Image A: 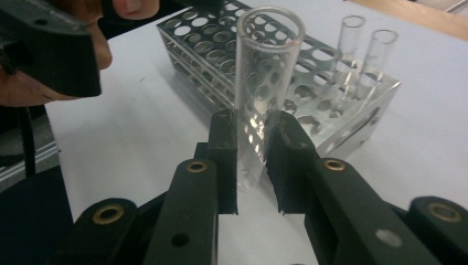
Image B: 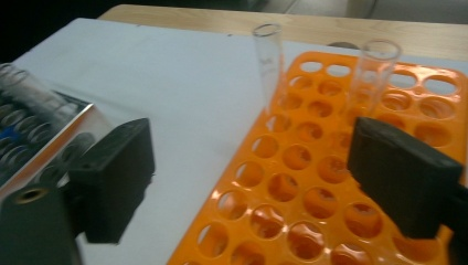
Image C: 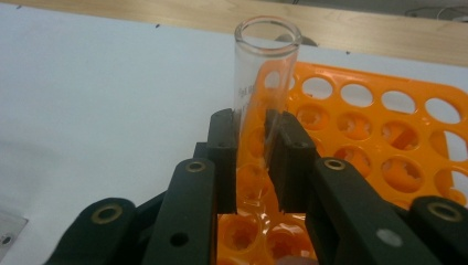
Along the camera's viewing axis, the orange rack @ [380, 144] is 12 centimetres out.
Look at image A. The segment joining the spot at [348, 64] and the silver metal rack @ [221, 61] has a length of 11 centimetres.
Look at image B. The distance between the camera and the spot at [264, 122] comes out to 18 centimetres.
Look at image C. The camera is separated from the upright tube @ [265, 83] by 7 centimetres.
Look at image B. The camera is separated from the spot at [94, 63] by 39 centimetres.
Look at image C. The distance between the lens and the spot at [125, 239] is 5 centimetres.
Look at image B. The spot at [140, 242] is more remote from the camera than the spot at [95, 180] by 13 centimetres.
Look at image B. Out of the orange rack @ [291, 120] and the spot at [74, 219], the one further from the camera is the orange rack @ [291, 120].
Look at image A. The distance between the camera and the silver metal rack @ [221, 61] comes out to 23 centimetres.
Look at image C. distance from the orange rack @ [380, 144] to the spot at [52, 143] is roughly 23 centimetres
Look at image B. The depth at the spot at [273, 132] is 17 centimetres.
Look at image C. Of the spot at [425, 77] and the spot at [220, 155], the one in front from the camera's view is the spot at [220, 155].
